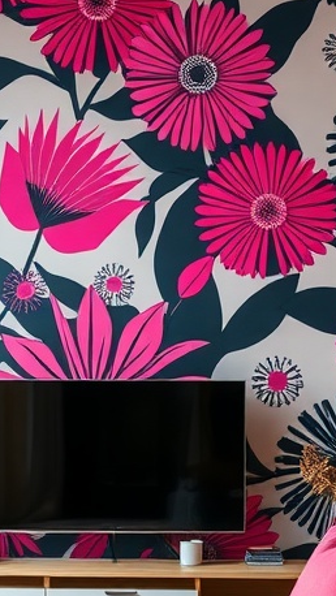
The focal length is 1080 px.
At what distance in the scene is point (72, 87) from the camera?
4.95 metres

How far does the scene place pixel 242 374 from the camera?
485cm

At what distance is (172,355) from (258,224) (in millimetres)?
705

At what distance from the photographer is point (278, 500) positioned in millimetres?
4803

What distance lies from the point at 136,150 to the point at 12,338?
1019mm

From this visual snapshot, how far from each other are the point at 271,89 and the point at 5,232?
1.36 metres

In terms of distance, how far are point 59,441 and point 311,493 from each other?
1.16 m

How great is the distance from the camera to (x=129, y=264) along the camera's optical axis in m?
4.88

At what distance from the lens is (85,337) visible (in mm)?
4864

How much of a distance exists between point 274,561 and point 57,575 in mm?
912

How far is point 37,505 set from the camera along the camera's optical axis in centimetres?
459

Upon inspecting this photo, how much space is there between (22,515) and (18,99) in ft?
6.14

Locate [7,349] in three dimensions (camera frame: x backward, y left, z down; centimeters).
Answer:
(-486, 73, 23)

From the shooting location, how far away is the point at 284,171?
4.92 m

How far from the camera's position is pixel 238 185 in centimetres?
491

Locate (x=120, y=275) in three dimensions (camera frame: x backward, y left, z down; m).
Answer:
(-4.88, 0.21, -0.10)

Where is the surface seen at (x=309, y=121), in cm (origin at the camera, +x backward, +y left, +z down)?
(-495, -63, -79)

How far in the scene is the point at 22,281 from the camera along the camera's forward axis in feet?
16.0
